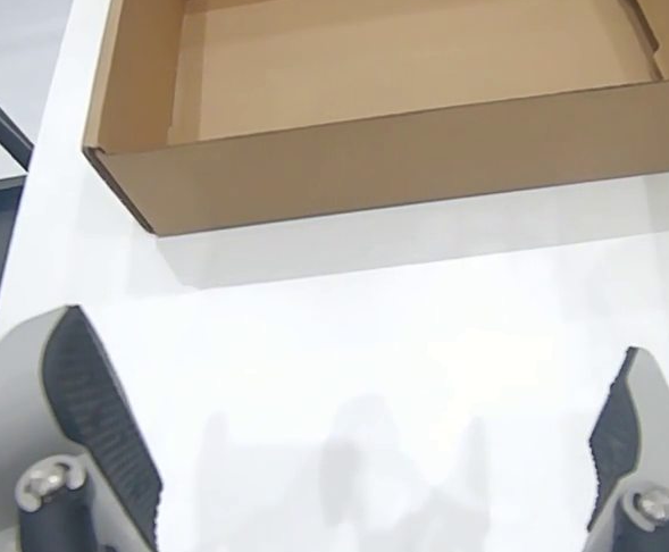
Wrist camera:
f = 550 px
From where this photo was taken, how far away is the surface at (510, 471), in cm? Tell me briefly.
The surface at (510, 471) is at a depth of 21.8 centimeters.
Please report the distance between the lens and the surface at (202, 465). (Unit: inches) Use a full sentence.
From the viewpoint of this photo, the surface at (202, 465) is 9.1 inches away.
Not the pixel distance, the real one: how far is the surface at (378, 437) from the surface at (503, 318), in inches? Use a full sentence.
A straight line from the surface at (378, 437) to the surface at (503, 318) would be 3.1 inches long.
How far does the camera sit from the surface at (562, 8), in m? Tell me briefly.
The depth of the surface at (562, 8) is 0.346 meters.
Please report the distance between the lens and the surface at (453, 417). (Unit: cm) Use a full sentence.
The camera sees the surface at (453, 417) at a depth of 23.2 centimeters.
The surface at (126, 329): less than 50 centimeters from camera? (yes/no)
Yes
